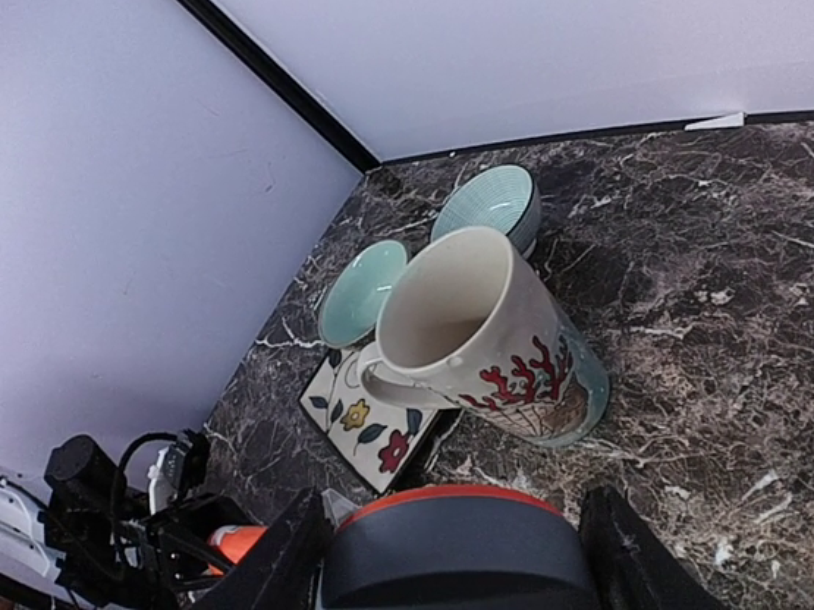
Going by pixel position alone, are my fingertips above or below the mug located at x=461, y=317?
The fingertips appear below the mug located at x=461, y=317 in the image.
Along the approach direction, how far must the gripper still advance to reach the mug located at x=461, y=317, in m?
0.211 meters ahead.
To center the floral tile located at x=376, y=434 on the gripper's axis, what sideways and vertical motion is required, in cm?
Shift 7.2 centimeters to the left and 23.8 centimeters down.
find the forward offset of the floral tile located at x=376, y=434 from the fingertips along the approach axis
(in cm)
25.6 centimeters.
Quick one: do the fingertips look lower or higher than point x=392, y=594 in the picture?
In the picture, the fingertips appear higher than point x=392, y=594.
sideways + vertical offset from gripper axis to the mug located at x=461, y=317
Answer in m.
To center the mug located at x=461, y=317 on the tool axis, the gripper moves 0.002 meters to the right and 0.084 meters down.
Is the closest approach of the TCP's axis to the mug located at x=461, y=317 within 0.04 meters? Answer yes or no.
no
